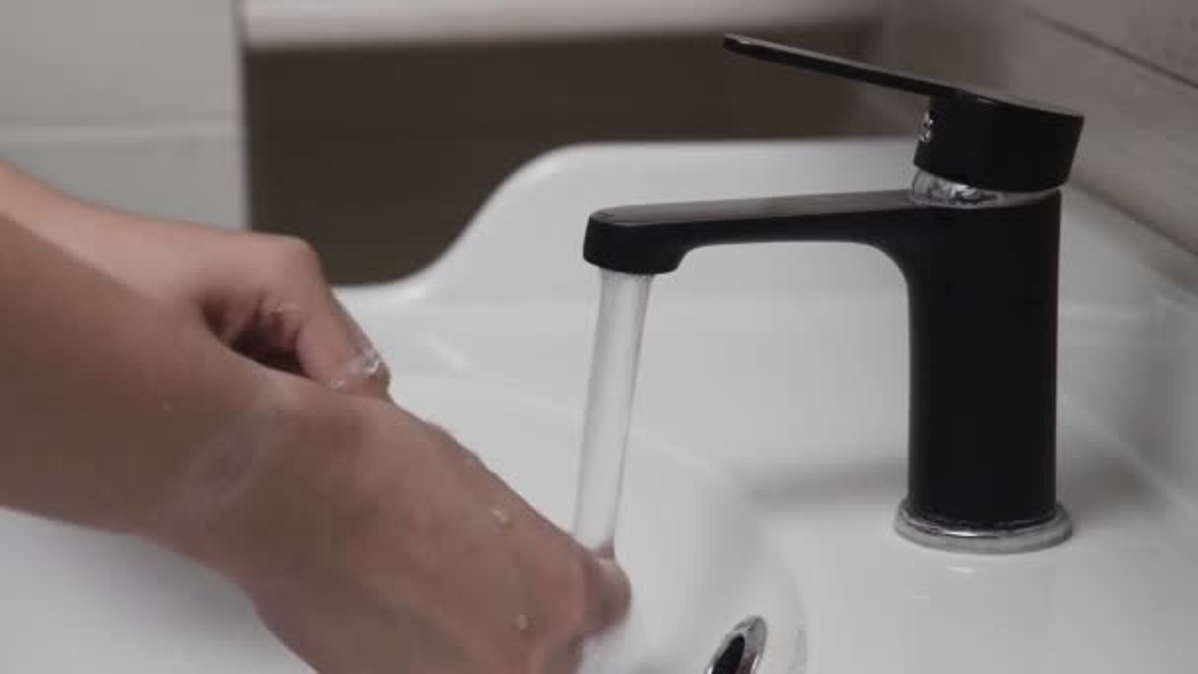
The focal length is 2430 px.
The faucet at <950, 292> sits 70 cm from the camera.
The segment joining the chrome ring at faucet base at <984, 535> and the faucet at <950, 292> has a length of 8 cm.
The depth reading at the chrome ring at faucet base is 72 cm.
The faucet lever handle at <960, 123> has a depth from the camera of 68 cm.
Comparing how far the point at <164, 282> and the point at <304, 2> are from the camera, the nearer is the point at <164, 282>.
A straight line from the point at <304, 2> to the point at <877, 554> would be 44 cm long.
